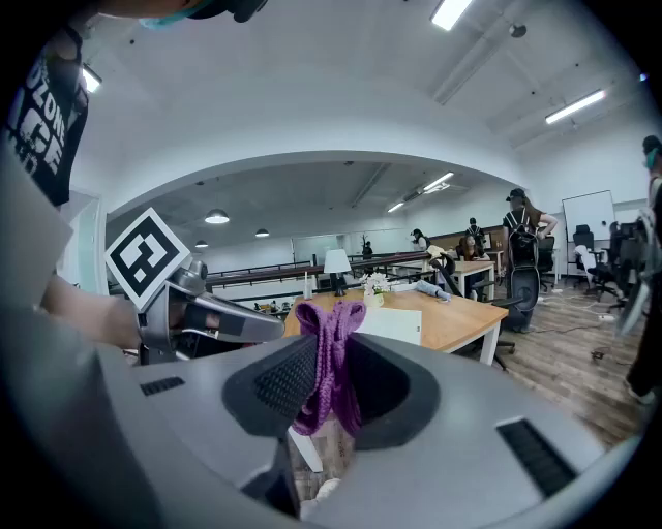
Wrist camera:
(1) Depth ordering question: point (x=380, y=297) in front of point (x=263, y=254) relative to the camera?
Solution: yes
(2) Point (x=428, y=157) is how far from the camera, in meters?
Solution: 1.57 m
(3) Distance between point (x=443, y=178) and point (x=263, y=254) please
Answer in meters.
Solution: 6.05 m
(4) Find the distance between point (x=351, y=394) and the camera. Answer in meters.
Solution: 0.09 m
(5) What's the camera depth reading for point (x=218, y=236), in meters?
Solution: 4.89 m
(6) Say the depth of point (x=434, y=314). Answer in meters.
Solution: 0.64 m
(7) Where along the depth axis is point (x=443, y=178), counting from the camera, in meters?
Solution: 3.54 m
